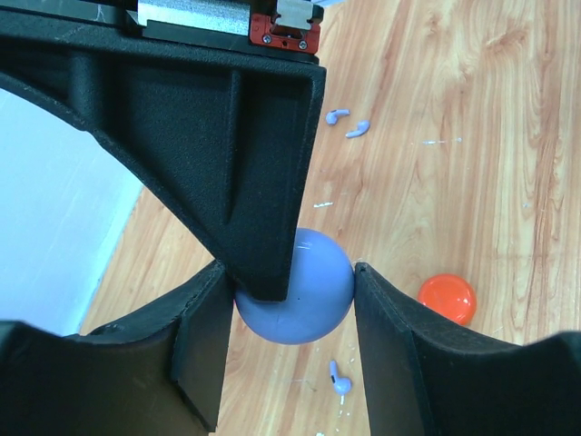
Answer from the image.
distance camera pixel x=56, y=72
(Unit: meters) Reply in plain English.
The depth of pixel x=56, y=72 is 0.092 m.
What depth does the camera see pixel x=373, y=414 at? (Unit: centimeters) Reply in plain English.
The camera is separated from pixel x=373, y=414 by 9.6 cm.
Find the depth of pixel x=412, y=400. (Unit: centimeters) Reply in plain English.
From the lens, pixel x=412, y=400 is about 6.2 cm away.
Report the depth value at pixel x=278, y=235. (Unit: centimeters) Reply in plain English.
The depth of pixel x=278, y=235 is 11.9 cm.
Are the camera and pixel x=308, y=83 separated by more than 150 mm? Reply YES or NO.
NO
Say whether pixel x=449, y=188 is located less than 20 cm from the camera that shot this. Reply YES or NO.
NO
